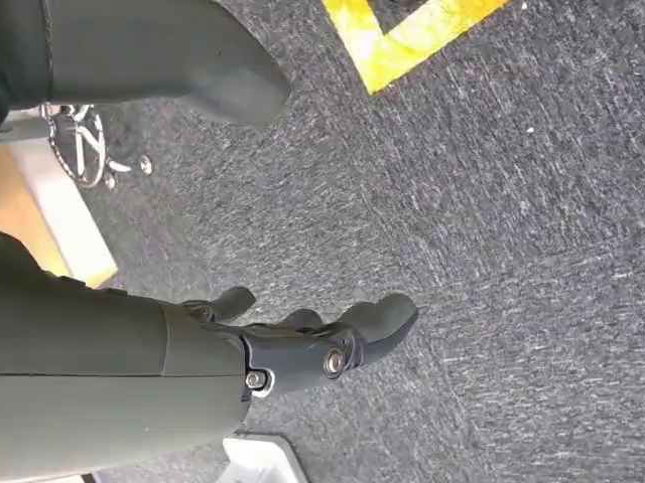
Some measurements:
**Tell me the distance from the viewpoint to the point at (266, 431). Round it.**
Roughly 108 cm.

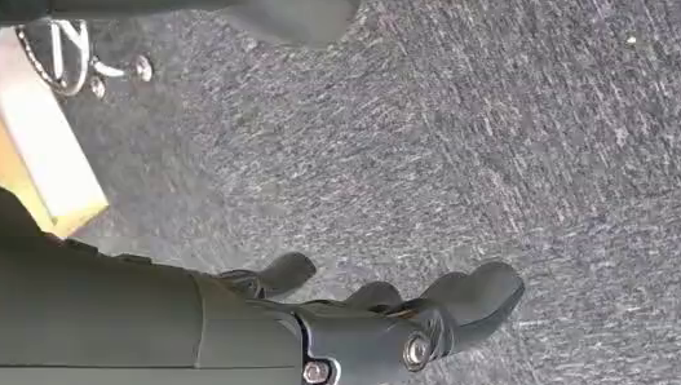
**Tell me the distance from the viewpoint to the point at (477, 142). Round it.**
Roughly 67 cm.

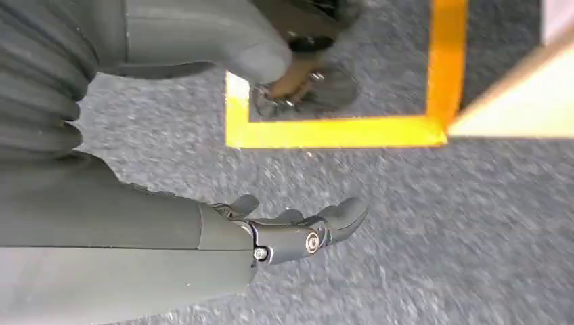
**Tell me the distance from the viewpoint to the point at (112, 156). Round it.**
Roughly 86 cm.

